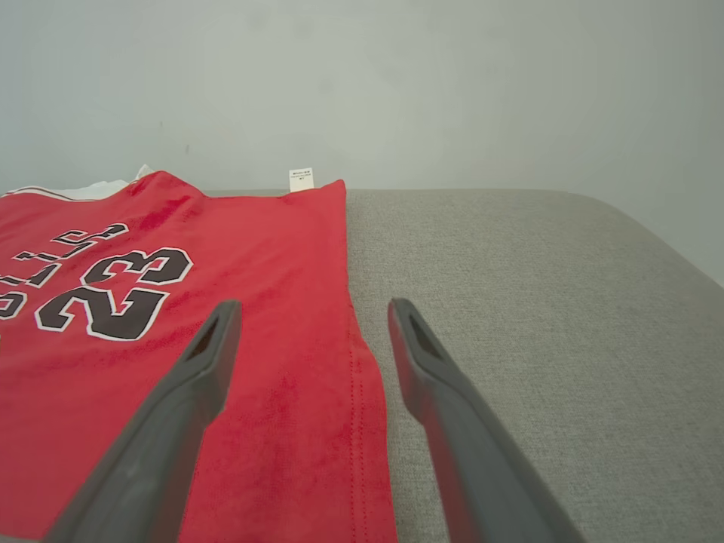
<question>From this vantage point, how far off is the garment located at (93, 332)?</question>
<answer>21 centimeters</answer>
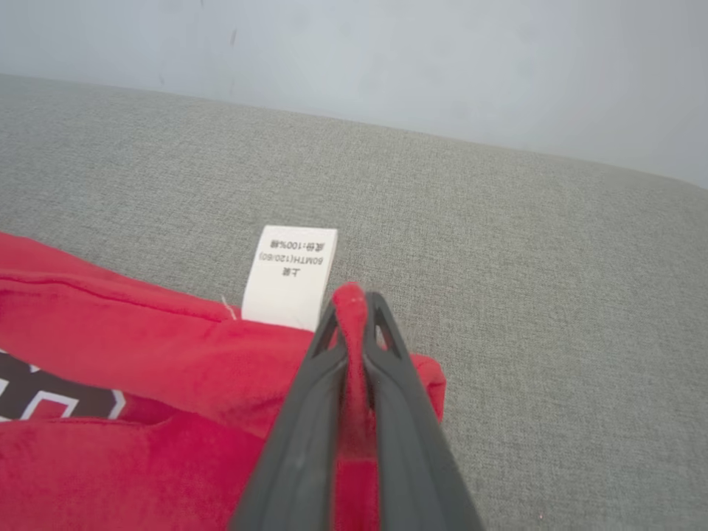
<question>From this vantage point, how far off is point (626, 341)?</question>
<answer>18 centimeters</answer>
